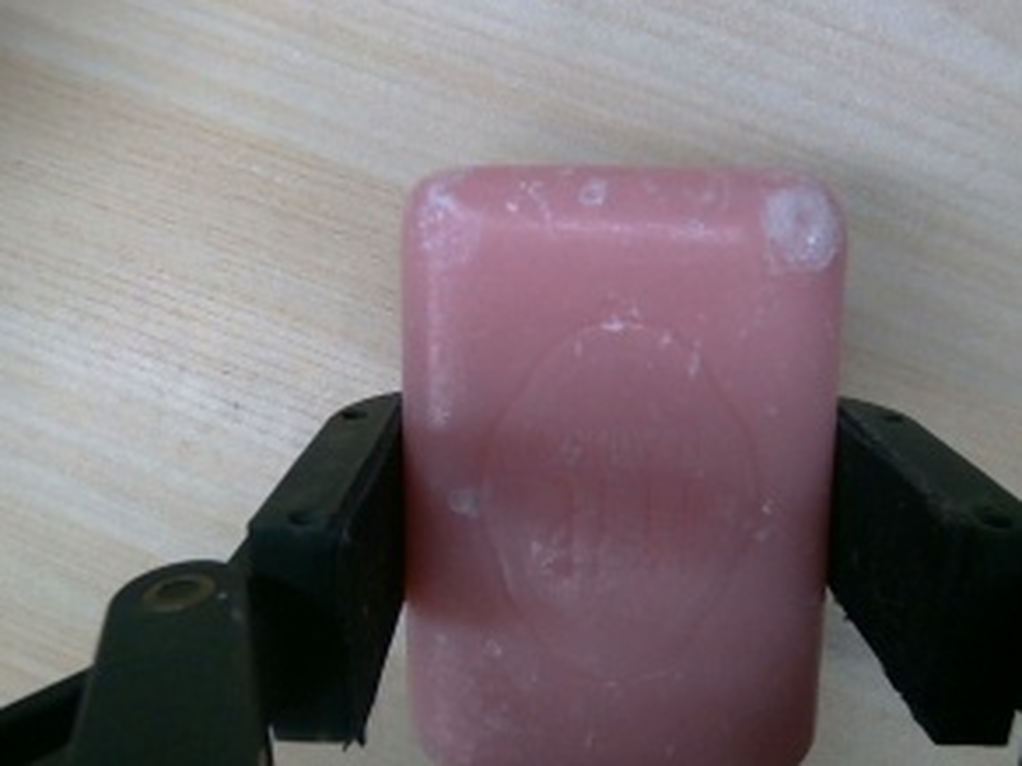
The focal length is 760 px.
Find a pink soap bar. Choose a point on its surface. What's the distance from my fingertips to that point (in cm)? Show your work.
Where the fingertips would meet: pixel (608, 446), depth ≈ 11.2 cm
Pink soap bar: pixel (624, 292), depth ≈ 7.8 cm
Ahead = object depth − fingertip depth = 7.8 − 11.2 = -3.4 cm
Right of the fingertips ≈ -0.1 cm
Down from the fingertips ≈ -1.8 cm
Distance = √(ahead² + right² + down²) = √((-3.4)² + (-0.1)² + (-1.8)²) = 3.8 cm
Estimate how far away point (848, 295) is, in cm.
12.1
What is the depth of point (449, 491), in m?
0.083
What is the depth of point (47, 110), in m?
0.138
